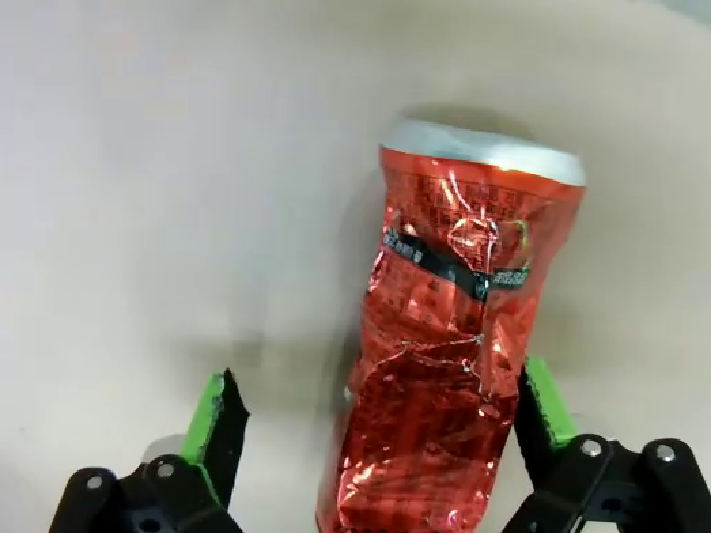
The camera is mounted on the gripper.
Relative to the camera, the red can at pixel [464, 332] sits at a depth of eleven centimetres.
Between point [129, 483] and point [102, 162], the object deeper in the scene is point [102, 162].
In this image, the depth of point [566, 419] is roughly eleven centimetres.
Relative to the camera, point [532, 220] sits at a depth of ten centimetres.
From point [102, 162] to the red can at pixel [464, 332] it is twelve centimetres.
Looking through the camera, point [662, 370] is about sixteen centimetres away.
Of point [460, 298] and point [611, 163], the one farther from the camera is point [611, 163].
